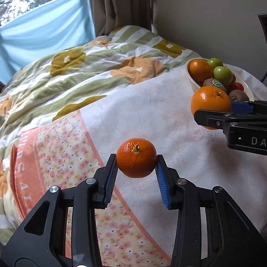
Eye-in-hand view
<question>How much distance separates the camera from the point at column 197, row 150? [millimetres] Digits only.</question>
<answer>177</answer>
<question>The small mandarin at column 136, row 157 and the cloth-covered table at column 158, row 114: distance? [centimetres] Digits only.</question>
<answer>12.9</answer>
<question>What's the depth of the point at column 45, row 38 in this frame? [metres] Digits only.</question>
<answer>0.712</answer>
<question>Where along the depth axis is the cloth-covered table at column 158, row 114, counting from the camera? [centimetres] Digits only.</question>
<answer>21.3</answer>
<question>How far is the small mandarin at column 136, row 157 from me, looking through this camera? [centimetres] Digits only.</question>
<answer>10.2</answer>
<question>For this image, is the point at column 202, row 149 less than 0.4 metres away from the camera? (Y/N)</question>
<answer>Y</answer>
